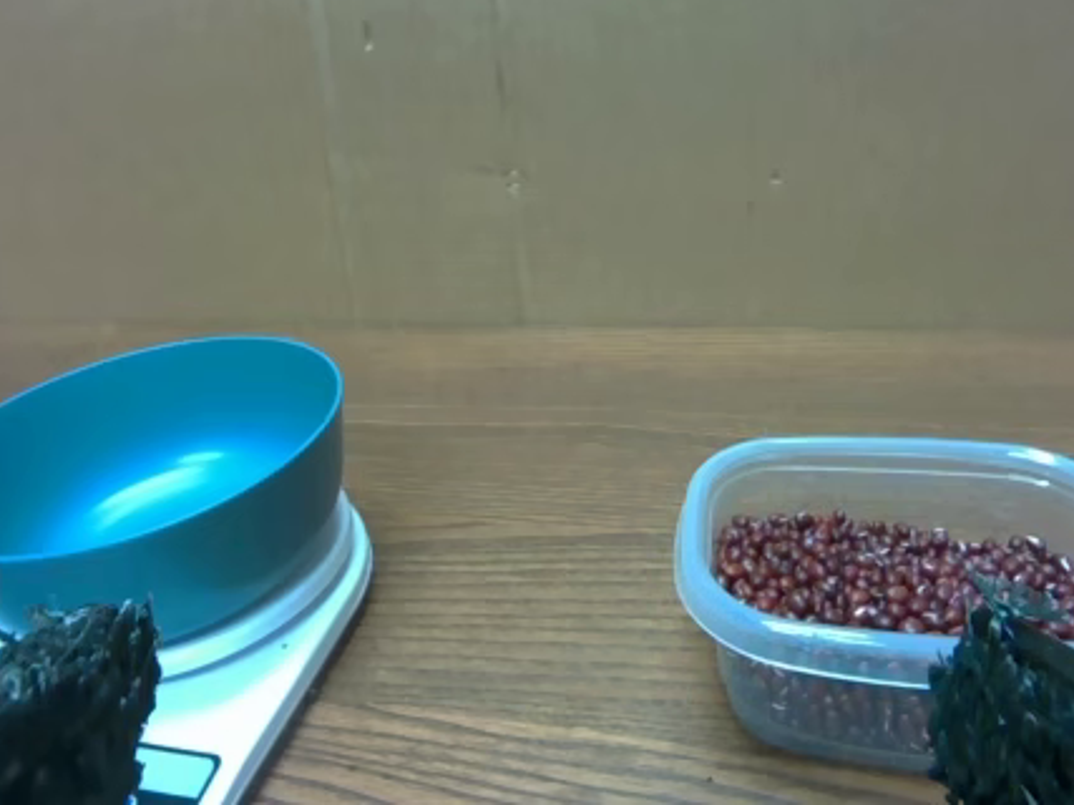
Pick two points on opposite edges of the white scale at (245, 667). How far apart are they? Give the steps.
Actual span ~ 4.5 cm
Edge pixels: (207, 629), (308, 690)
Span in pixels = sqrt((308 - 207)**2 + (690 - 629)**2) = 118 px
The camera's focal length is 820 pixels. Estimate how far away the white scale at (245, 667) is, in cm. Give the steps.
Depth = focal length * actual span / span in pixels = 820 * 4.5 / 118 = 31.3 cm
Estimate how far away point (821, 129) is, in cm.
55.4
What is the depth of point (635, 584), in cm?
37.4
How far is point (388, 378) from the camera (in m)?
0.589
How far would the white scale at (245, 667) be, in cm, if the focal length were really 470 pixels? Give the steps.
Depth = focal length * actual span / span in pixels = 470 * 4.5 / 118 = 17.9 cm
